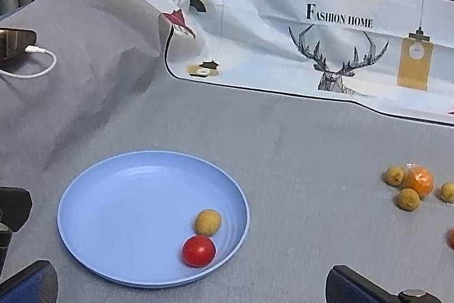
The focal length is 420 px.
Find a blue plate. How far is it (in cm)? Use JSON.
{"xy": [127, 216], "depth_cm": 43.8}
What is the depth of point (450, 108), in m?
0.627
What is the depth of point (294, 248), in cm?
41.7
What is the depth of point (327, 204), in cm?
47.1
